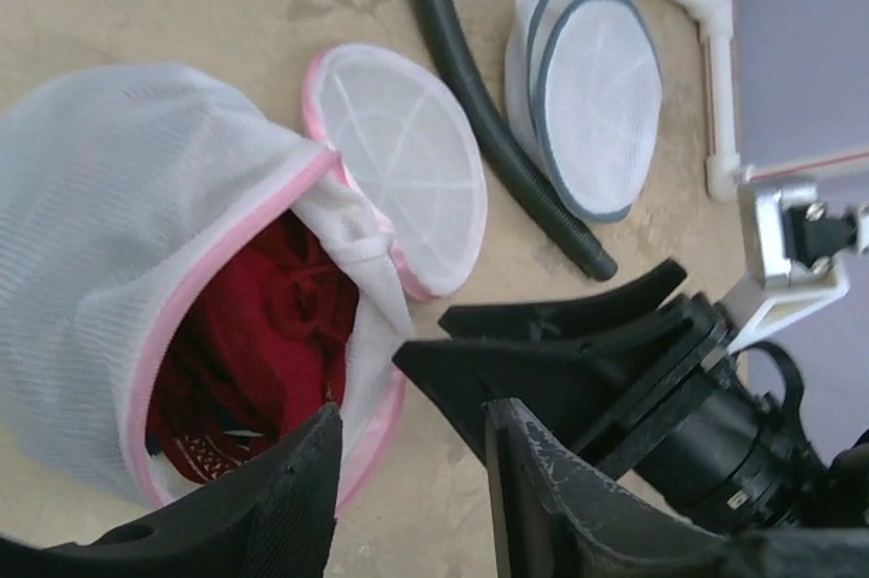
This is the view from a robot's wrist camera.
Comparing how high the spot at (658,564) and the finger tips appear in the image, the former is lower.
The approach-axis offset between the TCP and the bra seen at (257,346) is 6.9 cm.
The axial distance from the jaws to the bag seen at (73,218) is 7.1 cm.
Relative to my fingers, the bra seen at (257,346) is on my left.
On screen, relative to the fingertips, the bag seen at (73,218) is higher.
